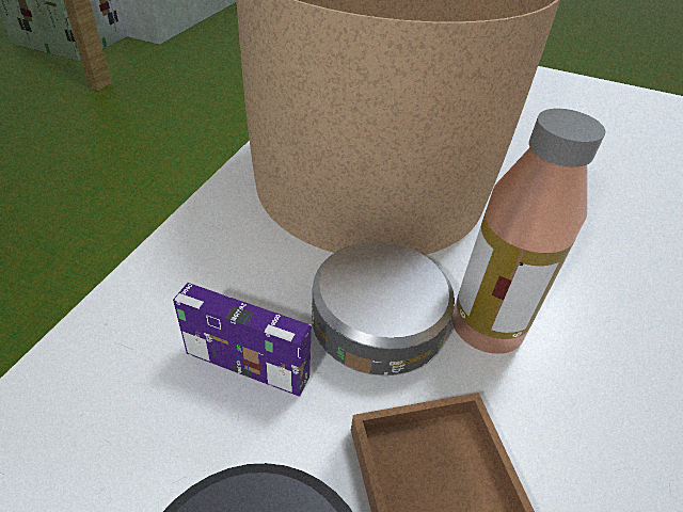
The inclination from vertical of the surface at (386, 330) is 90 deg.
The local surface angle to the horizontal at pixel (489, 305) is 90 deg.
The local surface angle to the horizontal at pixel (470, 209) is 86 deg.
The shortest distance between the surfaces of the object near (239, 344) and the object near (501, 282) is 99mm.
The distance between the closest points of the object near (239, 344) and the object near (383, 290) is 18mm.
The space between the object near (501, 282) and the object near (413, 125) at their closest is 43mm.
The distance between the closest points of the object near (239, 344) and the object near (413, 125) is 100mm.
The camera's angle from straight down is 46 deg.
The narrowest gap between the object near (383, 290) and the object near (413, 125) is 13mm.
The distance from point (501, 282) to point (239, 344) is 144mm.
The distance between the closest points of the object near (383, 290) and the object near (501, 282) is 6mm.
